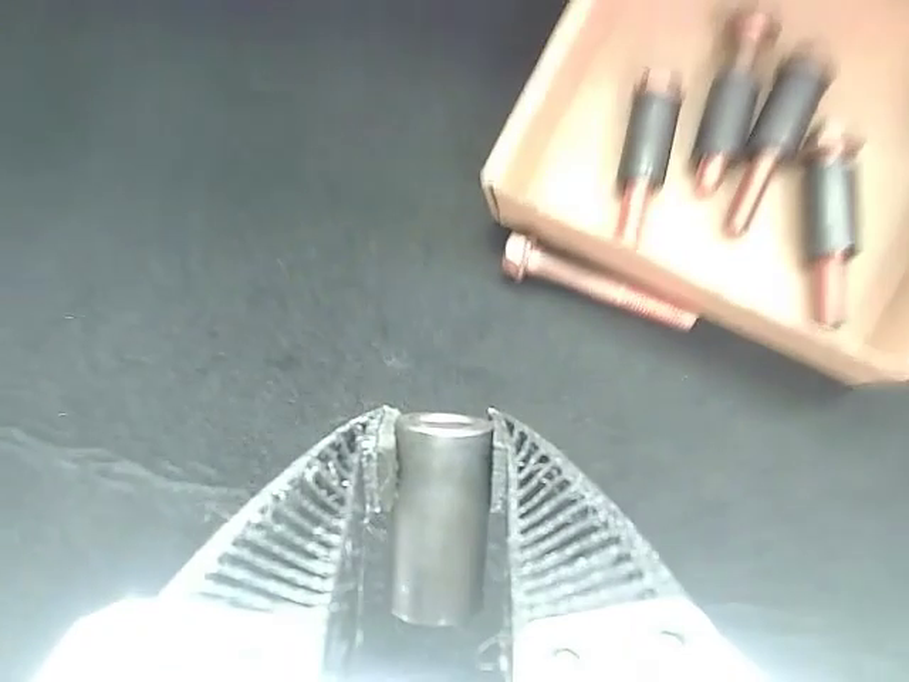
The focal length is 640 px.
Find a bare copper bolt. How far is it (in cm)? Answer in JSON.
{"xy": [597, 283], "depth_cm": 24.8}
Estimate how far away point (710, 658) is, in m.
0.074
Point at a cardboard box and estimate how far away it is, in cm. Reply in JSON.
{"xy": [575, 135], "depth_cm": 26.0}
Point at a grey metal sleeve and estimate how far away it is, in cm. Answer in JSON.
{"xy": [441, 530], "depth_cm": 12.1}
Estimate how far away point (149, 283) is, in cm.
30.3
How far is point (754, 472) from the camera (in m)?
0.241
